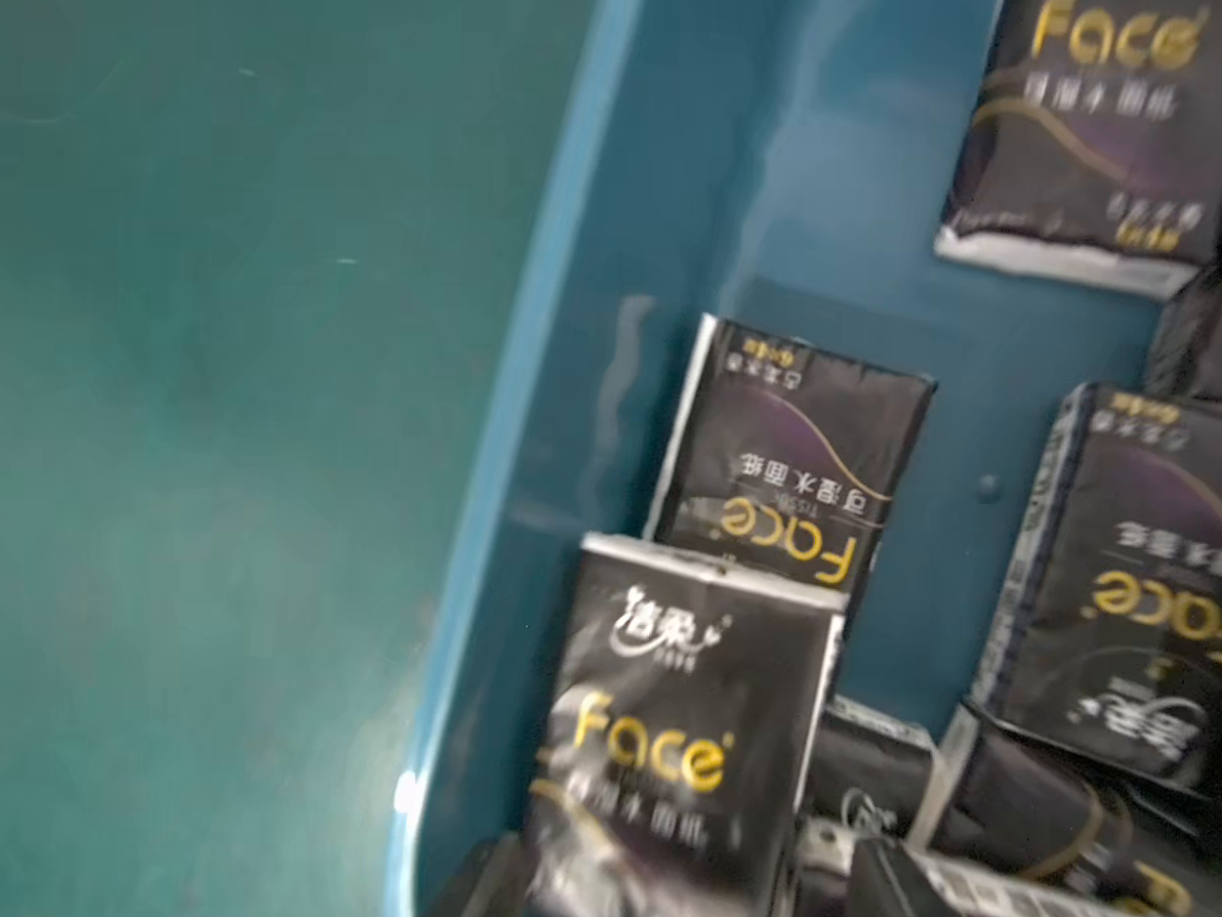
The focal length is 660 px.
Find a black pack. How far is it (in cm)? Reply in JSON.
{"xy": [697, 659], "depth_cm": 10.9}
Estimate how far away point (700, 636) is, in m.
0.109
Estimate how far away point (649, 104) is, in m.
0.098
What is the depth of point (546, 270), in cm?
8.9
